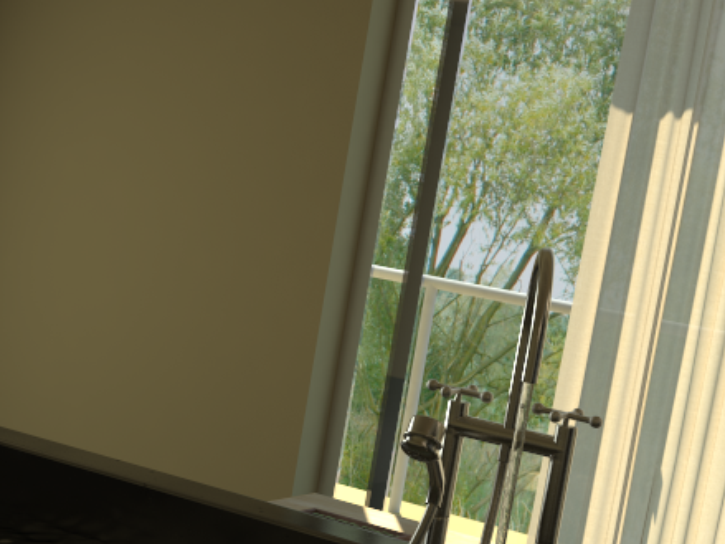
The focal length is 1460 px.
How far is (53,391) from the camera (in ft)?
17.0

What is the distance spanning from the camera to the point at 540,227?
4504mm

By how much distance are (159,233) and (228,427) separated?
703mm

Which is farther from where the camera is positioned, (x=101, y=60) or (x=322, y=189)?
(x=101, y=60)

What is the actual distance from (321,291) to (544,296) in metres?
2.93

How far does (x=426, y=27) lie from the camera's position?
4721 millimetres

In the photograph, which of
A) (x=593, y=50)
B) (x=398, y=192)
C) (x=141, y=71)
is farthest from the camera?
(x=141, y=71)

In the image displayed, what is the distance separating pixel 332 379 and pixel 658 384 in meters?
1.17

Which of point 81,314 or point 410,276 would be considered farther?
point 81,314

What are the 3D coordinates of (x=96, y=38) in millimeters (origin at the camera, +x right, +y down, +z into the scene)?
(-918, -802, 5138)

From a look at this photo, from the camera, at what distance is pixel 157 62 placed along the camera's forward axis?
5009mm

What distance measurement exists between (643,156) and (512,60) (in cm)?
63

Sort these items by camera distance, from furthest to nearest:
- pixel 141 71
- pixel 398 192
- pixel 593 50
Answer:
1. pixel 141 71
2. pixel 398 192
3. pixel 593 50

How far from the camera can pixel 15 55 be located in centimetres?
531

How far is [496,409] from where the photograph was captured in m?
4.55

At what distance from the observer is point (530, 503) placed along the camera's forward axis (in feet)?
14.7

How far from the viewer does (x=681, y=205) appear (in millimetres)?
4076

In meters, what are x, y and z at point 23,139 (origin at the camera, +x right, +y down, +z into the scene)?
(-1.21, -0.47, 5.28)

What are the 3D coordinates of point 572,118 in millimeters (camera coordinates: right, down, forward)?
(638, -465, 4470)

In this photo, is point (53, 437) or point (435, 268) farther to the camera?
point (53, 437)

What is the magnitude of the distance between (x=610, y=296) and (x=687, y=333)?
25 cm

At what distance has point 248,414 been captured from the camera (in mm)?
4783

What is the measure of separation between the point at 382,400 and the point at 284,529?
103 inches
